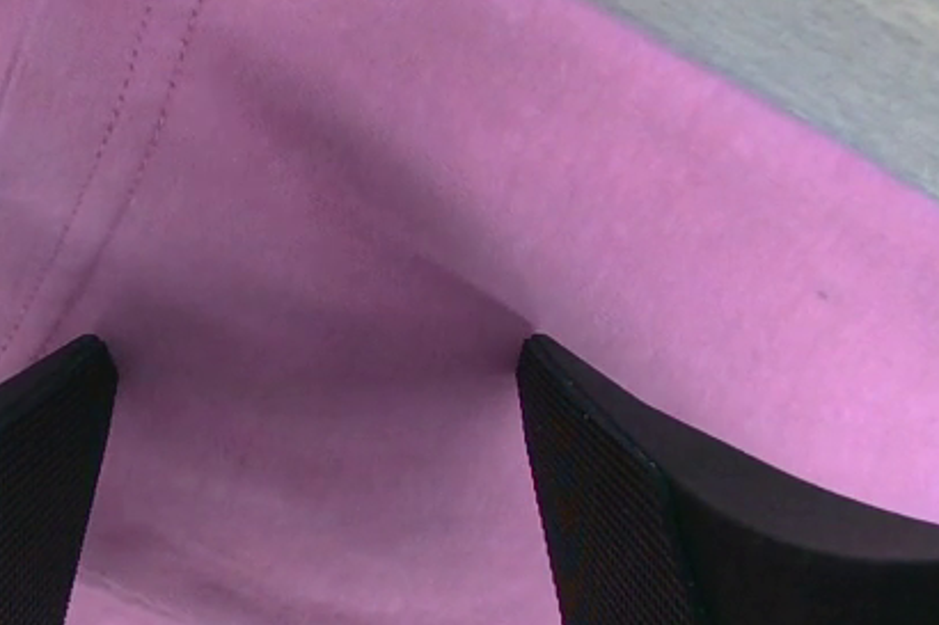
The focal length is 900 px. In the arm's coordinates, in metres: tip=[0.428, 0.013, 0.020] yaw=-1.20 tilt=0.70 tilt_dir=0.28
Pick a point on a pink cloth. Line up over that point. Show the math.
Pink cloth: pixel (241, 122)
Where the gripper would land: (311, 337)
Error right in the image ≈ -0.011 m
Error up in the image ≈ 0.038 m
Image right, in the arm's axes = (cos(yaw), sin(yaw)) = (cos(-1.20), sin(-1.20)) = (0.362, -0.932)
Image up, in the arm's axes = (-sin(yaw), cos(yaw)) = (0.932, 0.362)
Move = error right × image right + error up × image up = -0.011 × (0.362, -0.932) + 0.038 × (0.932, 0.362) = (0.031, 0.024) m
Goal = tip + move = (0.428, 0.013) + (0.031, 0.024) = (0.459, 0.037) m
Distance to move = √(0.031² + 0.024²) = 0.039 m
Lined up before the move (within 0.02 m)? 0.039 ≥ 0.02, so no
